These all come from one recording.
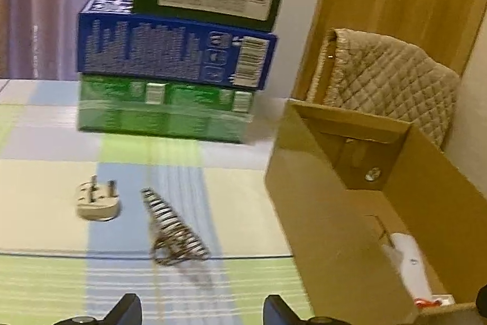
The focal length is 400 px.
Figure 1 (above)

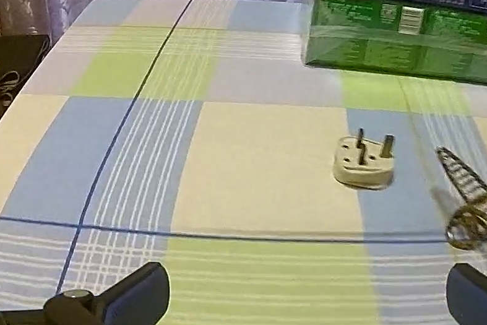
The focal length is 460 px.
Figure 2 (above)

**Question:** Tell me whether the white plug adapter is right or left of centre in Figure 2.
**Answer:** Right

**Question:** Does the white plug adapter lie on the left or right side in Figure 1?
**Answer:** Left

